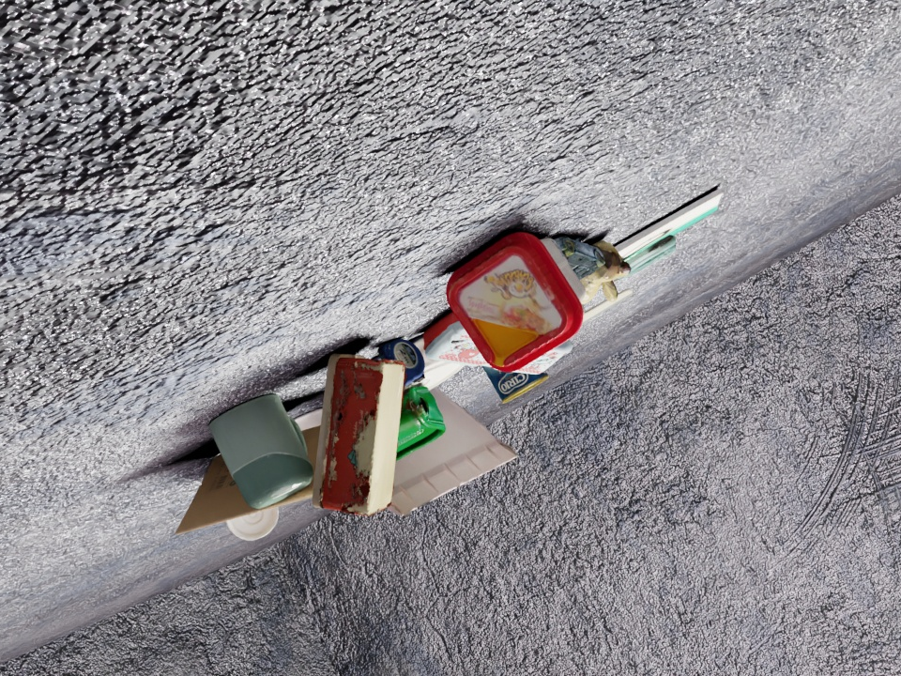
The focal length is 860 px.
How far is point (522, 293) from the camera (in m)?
0.814
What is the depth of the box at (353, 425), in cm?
94.0
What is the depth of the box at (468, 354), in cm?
108.5
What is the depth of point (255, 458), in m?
0.930
